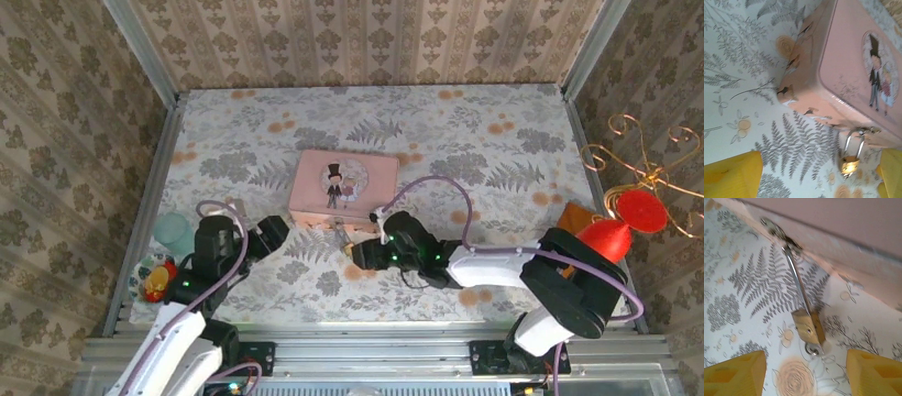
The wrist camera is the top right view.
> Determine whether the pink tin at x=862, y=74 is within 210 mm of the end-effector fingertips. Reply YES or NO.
YES.
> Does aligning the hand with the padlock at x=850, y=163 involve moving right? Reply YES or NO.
YES.
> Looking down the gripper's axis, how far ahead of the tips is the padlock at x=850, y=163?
10.9 cm.
